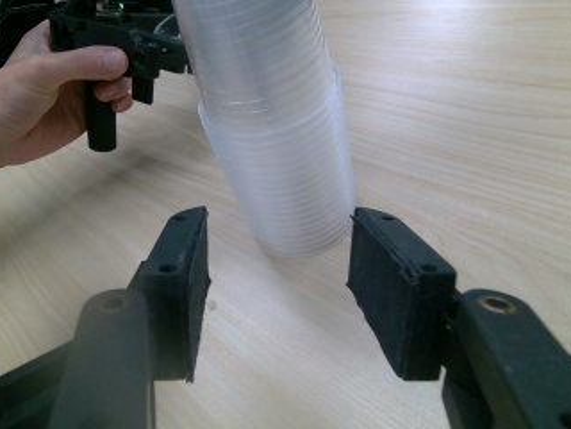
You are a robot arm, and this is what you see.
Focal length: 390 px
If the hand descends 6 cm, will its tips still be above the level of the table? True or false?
True
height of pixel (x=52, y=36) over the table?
Roughly 12.3 cm
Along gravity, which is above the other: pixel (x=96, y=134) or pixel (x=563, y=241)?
Pixel (x=96, y=134)
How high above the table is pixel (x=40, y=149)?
Roughly 5.7 cm
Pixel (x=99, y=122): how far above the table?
Roughly 5.3 cm
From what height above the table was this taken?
Roughly 18.9 cm
